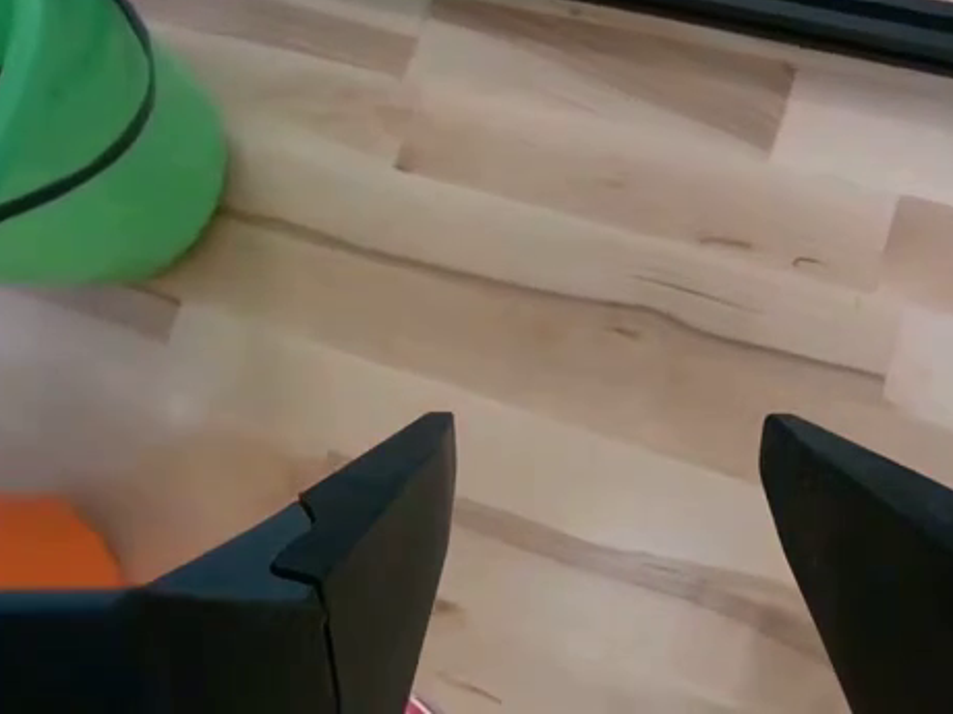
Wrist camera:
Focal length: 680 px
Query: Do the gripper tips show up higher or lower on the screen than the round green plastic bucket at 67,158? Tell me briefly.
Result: In the 2D image, the gripper tips appear lower than the round green plastic bucket at 67,158.
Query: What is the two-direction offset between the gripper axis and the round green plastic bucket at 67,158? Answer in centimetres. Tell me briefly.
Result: The gripper should go 16.7 centimetres left and 3.5 centimetres up.
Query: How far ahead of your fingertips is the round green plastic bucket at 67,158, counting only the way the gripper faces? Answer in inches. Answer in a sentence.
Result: The fingertips would draw even with the round green plastic bucket at 67,158 after a forward move of 4.7 inches.
